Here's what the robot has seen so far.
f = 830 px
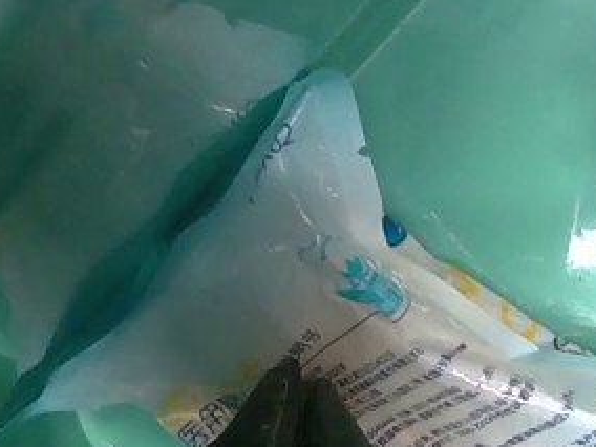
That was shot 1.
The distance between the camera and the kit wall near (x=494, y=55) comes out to 0.137m.
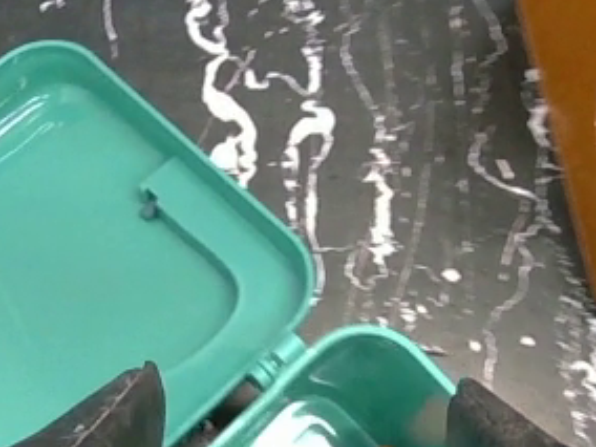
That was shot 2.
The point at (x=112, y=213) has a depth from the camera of 0.306m.
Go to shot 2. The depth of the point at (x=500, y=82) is 0.436m.
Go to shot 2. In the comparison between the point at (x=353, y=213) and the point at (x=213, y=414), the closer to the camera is the point at (x=213, y=414).
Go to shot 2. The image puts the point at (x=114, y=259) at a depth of 0.298m.
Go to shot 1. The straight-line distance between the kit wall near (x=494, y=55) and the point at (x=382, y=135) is 0.023m.
